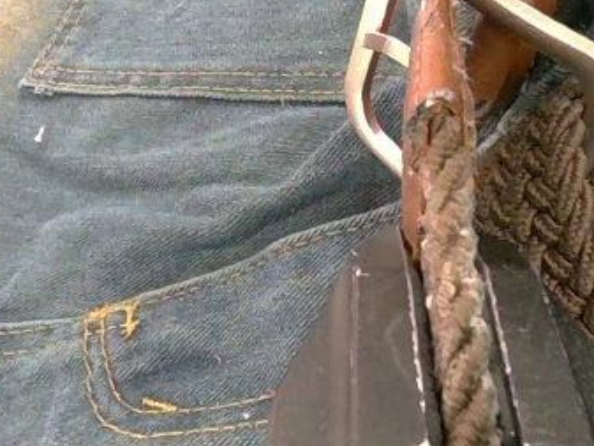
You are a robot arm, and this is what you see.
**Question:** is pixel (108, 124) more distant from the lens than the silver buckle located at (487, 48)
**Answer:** Yes.

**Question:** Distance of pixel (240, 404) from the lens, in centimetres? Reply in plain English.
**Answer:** From the lens, pixel (240, 404) is about 15.9 cm away.

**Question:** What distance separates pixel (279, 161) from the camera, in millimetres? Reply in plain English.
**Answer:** The camera is separated from pixel (279, 161) by 189 mm.

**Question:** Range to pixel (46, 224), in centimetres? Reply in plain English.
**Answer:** Pixel (46, 224) sits 21.3 cm from the camera.

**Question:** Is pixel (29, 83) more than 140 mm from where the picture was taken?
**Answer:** Yes.

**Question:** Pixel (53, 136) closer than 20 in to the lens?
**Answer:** Yes.

